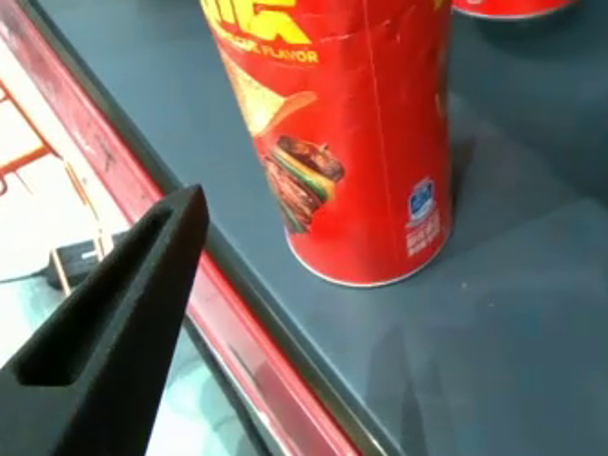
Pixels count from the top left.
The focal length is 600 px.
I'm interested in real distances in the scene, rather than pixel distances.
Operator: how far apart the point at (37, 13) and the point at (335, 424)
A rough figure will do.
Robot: The vector from the point at (37, 13) to the point at (335, 424) has a length of 13 inches.
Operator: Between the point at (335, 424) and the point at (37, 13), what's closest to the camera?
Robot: Between the point at (335, 424) and the point at (37, 13), the one closer to the camera is the point at (335, 424).
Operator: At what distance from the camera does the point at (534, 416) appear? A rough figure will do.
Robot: The estimated depth of the point at (534, 416) from the camera is 8 inches.
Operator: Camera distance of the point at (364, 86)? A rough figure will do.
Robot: The point at (364, 86) appears at a camera distance of 6 inches.
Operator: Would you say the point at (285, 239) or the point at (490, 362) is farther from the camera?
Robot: Checking the point at (285, 239) against the point at (490, 362), the farther from the camera turns out to be the point at (285, 239).
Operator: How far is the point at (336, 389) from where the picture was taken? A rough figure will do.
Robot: The camera sees the point at (336, 389) at a depth of 8 inches.
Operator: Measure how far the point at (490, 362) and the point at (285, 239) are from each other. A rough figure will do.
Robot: The point at (490, 362) and the point at (285, 239) are 4 inches apart.
